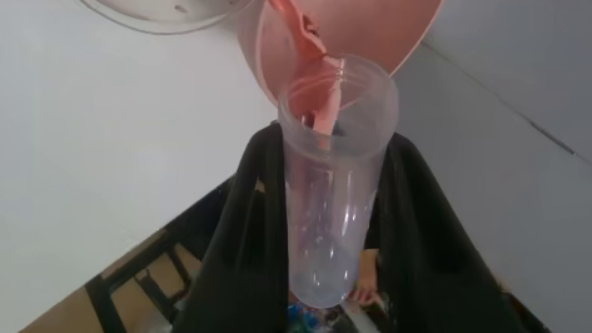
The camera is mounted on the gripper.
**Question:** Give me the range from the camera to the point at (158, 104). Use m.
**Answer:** about 0.281 m

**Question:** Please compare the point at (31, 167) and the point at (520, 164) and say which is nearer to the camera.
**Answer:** the point at (31, 167)

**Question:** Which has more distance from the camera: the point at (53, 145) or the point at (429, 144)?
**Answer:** the point at (429, 144)

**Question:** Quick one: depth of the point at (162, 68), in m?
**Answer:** about 0.262 m

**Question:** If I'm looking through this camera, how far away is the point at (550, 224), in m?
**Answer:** about 0.412 m

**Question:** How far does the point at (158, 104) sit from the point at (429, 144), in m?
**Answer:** about 0.350 m

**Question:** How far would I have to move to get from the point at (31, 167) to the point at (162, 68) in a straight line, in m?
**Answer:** about 0.103 m

